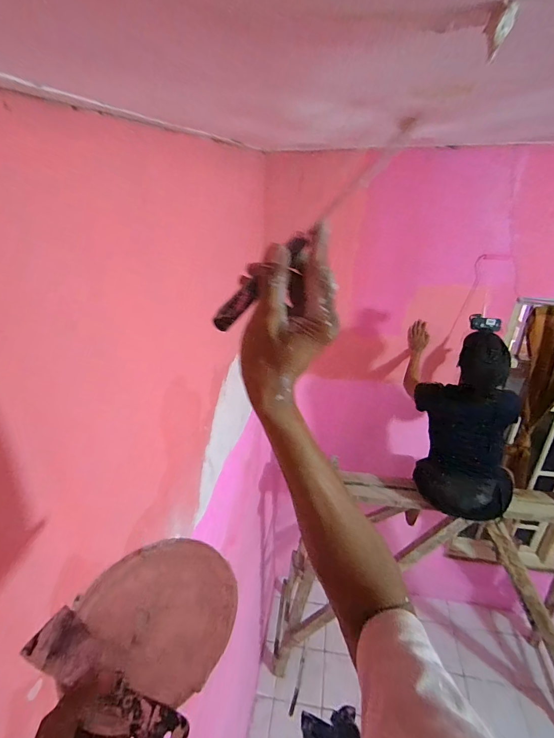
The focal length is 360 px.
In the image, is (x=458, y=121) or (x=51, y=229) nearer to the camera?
(x=51, y=229)

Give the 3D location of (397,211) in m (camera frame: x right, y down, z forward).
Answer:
(0.616, -0.811, 1.794)

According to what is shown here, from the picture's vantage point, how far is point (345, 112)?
1.614 meters

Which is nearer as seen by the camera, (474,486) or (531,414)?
(474,486)

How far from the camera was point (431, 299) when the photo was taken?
1855 mm

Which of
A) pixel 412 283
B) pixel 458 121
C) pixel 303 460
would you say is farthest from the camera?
pixel 412 283

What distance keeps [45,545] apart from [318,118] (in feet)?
5.989

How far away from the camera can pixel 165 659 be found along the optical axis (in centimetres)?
35.4

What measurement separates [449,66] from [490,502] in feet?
6.069

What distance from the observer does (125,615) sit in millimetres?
401

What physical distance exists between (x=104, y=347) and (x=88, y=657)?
1.543 feet

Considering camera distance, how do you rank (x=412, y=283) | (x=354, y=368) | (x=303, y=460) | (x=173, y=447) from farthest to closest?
(x=354, y=368) → (x=412, y=283) → (x=173, y=447) → (x=303, y=460)

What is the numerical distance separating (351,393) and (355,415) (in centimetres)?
15.6

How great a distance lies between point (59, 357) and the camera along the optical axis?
59.1cm

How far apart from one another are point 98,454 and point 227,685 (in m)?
2.206

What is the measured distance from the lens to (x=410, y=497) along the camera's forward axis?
1849 millimetres

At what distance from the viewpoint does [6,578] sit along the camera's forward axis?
50.1 cm

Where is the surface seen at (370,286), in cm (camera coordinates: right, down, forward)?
(53.4, -47.1, 201.4)

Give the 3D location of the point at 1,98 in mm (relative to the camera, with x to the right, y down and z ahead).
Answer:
(-345, -340, 442)

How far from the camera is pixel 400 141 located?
165.5cm

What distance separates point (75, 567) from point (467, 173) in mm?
2008

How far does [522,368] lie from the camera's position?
78.20 inches

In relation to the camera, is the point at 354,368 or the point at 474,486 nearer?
the point at 474,486
